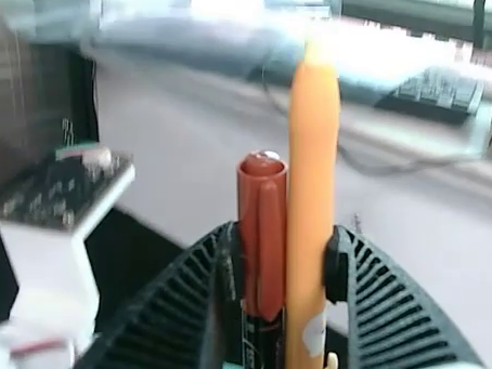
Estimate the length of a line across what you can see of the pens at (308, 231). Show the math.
Actual size: about 1.2 cm
Edges: (286, 231), (331, 232)
Size in pixels = sqrt((331 - 286)^2 + (232 - 231)^2) = 45 px
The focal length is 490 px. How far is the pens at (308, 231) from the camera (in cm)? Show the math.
Depth = focal length * actual size / size in pixels = 490 * 1.2 / 45 = 13.1 cm
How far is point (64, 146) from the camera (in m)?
0.730
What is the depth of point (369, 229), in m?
0.519
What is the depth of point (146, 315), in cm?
9.7
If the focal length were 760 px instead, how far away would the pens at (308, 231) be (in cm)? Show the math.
Depth = focal length * actual size / size in pixels = 760 * 1.2 / 45 = 20.3 cm
